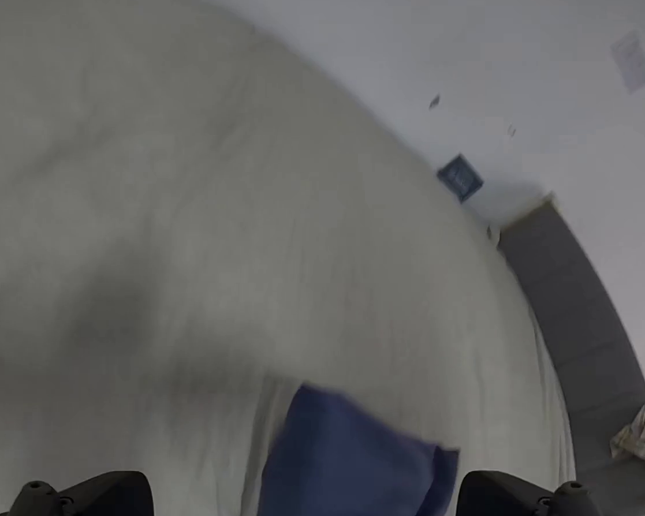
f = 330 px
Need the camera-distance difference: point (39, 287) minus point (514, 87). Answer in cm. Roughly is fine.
-79 centimetres.

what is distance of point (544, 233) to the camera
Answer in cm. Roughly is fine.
106 centimetres.

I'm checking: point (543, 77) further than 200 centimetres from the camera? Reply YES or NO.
NO.

